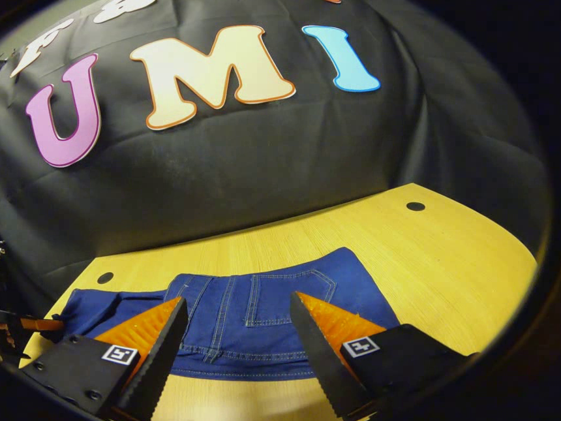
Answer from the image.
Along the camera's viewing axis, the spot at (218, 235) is 56.4 cm out.
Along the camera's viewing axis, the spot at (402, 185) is 67.0 cm out.
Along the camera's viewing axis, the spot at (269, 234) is 53.8 cm out.
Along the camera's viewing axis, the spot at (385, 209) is 54.0 cm out.
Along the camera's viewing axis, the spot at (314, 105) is 46.9 cm out.
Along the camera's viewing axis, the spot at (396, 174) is 64.0 cm out.
